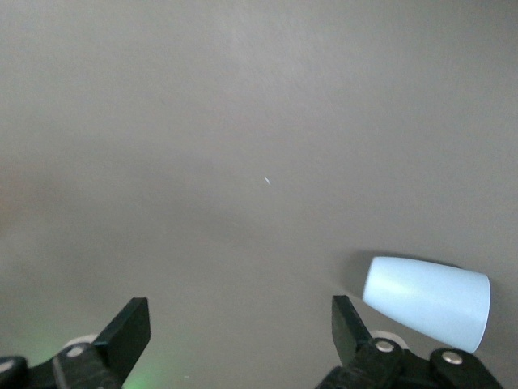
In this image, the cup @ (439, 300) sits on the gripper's right.
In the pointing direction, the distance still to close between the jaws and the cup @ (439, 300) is 0.120 metres.
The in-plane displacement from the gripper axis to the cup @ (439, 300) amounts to 0.175 metres to the right and 0.043 metres down.
